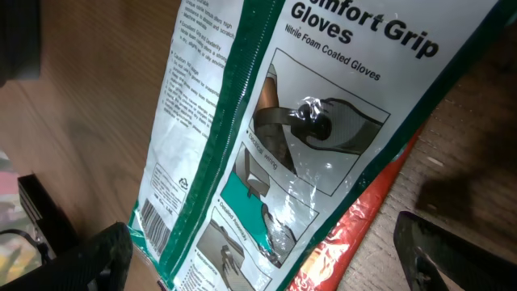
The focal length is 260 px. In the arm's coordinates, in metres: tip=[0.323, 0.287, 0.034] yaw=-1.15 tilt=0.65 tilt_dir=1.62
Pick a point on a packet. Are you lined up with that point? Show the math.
Packet: pixel (308, 81)
Spot straight below the gripper: (288, 215)
Error right in the picture ≈ 0.008 m
Error up in the picture ≈ 0.057 m
Picture right, in the arm's axes = (cos(yaw), sin(yaw)) = (cos(-1.15), sin(-1.15)) = (0.408, -0.913)
Picture up, in the arm's axes = (-sin(yaw), cos(yaw)) = (0.913, 0.408)
Move = error right × picture right + error up × picture up = 0.008 × (0.408, -0.913) + 0.057 × (0.913, 0.408) = (0.055, 0.016) m
Goal = tip + move = (0.323, 0.287) + (0.055, 0.016) = (0.378, 0.303) m
Length of the move = √(0.055² + 0.016²) = 0.057 m
Lined up (within 0.02 m)? 0.057 ≥ 0.02, so no
